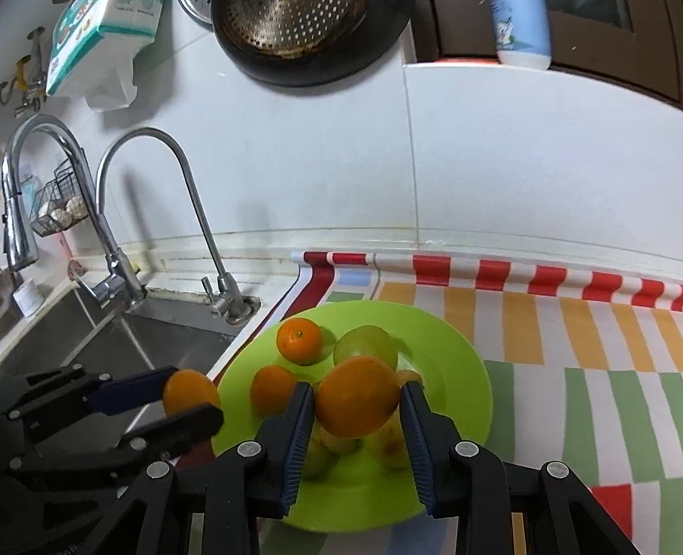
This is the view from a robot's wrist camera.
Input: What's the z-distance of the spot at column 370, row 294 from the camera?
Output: Roughly 36.2 centimeters from the viewpoint.
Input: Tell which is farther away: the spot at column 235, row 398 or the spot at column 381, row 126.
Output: That's the spot at column 381, row 126.
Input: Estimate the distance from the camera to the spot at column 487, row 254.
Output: Maybe 32.0 centimeters.
